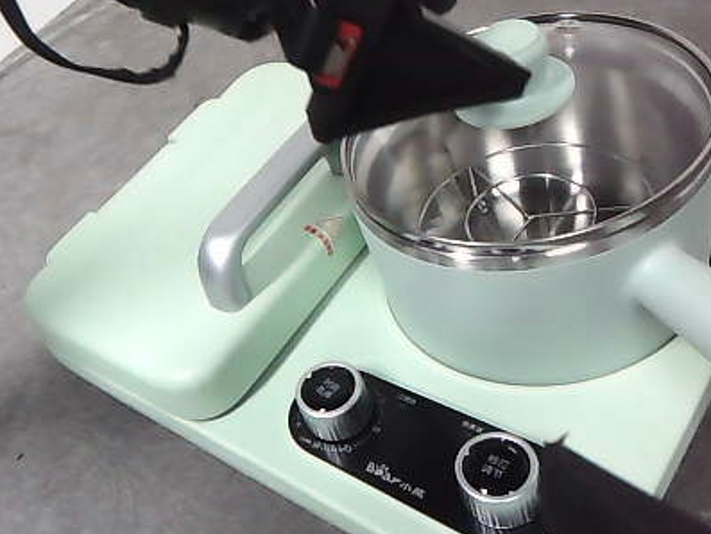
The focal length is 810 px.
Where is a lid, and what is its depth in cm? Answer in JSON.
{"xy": [573, 165], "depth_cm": 38.6}
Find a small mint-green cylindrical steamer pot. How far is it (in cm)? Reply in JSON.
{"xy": [538, 223], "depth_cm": 38.5}
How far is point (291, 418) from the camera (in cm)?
39.6
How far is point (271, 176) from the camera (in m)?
0.42
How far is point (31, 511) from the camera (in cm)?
48.8
